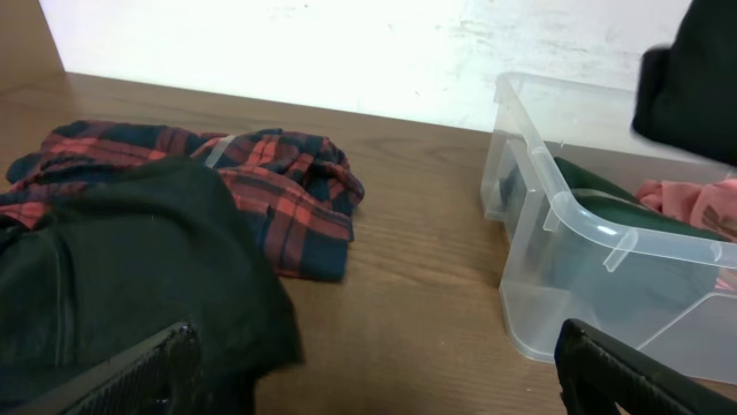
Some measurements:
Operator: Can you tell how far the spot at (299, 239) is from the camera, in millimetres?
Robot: Roughly 296 mm.
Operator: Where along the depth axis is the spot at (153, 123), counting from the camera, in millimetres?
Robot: Roughly 505 mm.
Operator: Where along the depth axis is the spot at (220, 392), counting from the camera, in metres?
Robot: Roughly 0.206 m.
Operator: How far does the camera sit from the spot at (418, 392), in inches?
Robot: Roughly 9.7 in.
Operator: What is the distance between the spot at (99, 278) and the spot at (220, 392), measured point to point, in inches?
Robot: Roughly 3.9 in.
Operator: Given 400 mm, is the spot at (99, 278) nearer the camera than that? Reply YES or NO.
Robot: YES.
